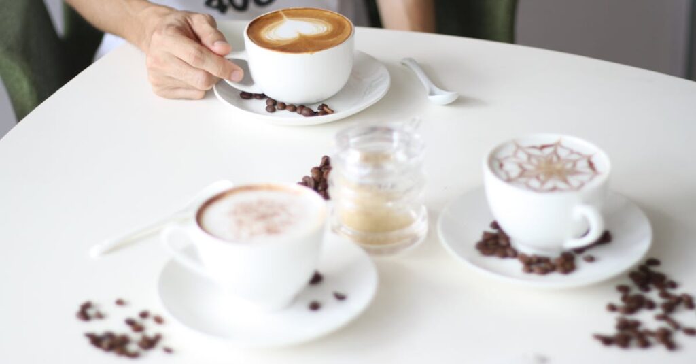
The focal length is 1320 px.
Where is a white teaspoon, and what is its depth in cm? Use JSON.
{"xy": [162, 222], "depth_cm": 100.9}
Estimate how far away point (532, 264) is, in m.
0.921
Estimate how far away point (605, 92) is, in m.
1.205
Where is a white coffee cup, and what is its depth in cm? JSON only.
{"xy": [256, 255], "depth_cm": 84.5}
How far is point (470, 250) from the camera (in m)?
0.944
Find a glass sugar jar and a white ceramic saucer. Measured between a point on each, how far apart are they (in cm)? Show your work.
Glass sugar jar: pixel (378, 188), depth ≈ 96.4 cm
White ceramic saucer: pixel (283, 324), depth ≈ 88.2 cm
Offset in the image plane ≈ 11.2 cm
Depth offset = 96.4 - 88.2 = 8.2 cm
Distance = √(offset in the image plane² + depth offset²) = √(11.2² + 8.2²) = 13.9 cm
